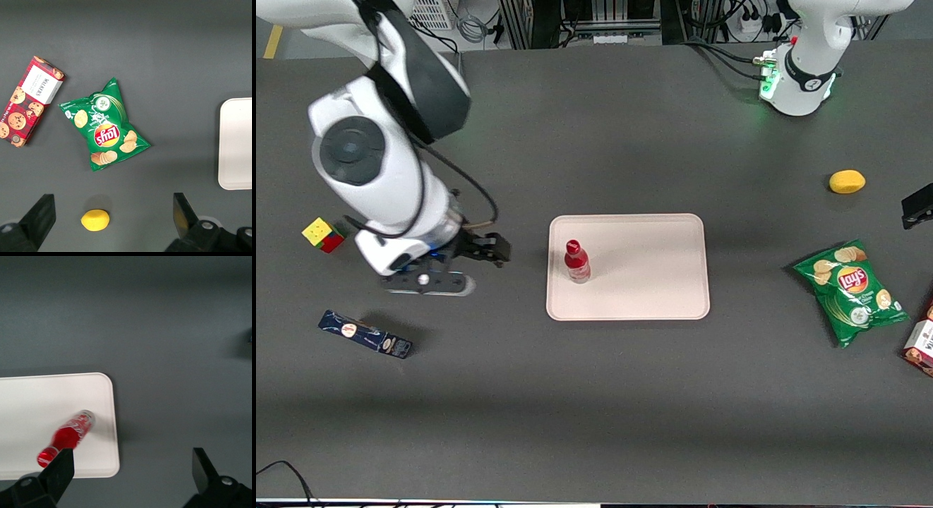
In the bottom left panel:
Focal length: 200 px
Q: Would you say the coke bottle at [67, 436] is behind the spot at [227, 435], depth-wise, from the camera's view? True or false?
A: False.
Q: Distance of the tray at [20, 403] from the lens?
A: 51.6 cm.
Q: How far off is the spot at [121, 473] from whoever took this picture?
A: 51.6 cm.
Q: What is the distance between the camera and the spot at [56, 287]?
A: 46.1 cm.
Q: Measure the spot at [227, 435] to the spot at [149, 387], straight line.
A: 22.3 cm.
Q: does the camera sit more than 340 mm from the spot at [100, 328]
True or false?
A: True.
